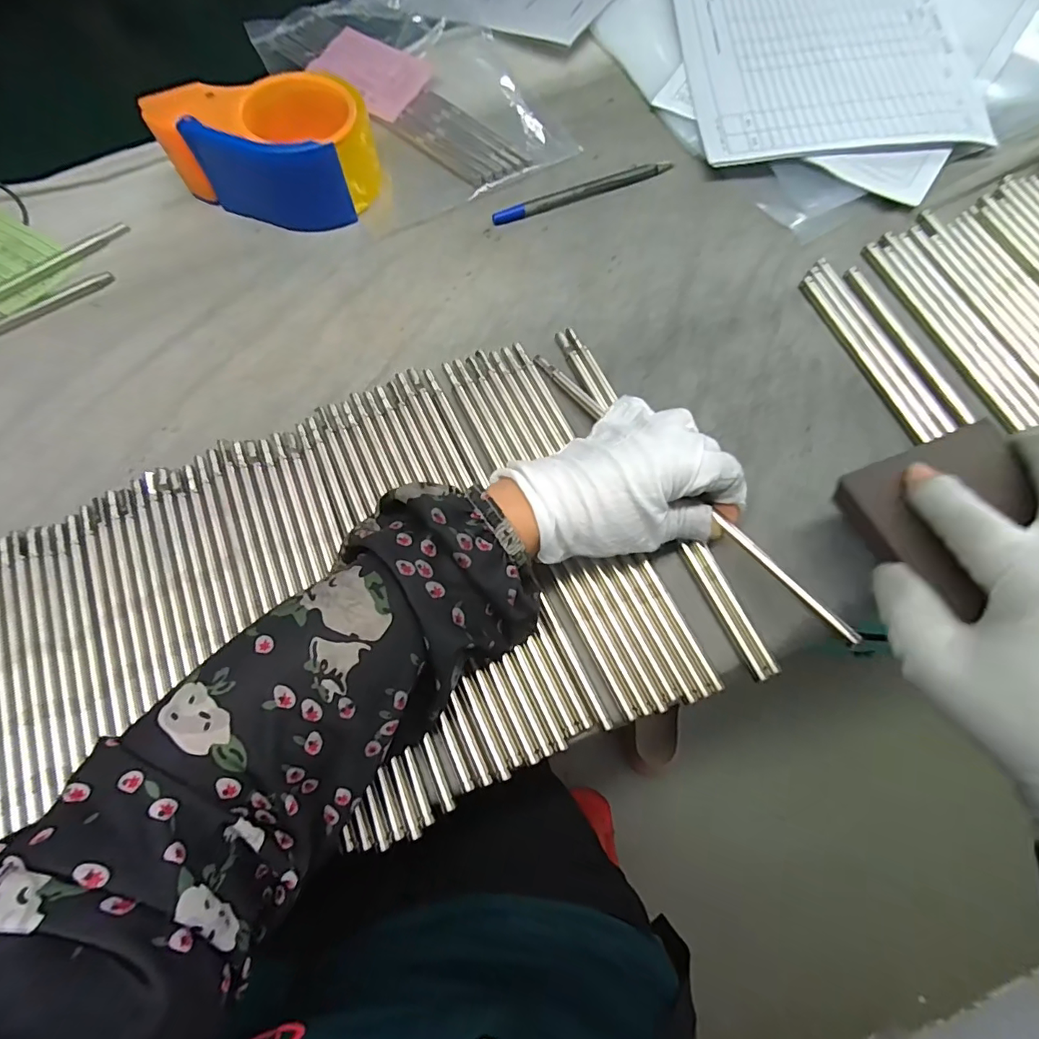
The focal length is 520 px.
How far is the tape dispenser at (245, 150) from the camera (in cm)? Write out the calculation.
Opposite edges: (150, 132), (373, 132)
True size ~ 15.7 cm
Apparent size = 373 - 150 = 223 px
Depth = focal length * true size / apparent size = 520 * 15.7 / 223 = 36.6 cm
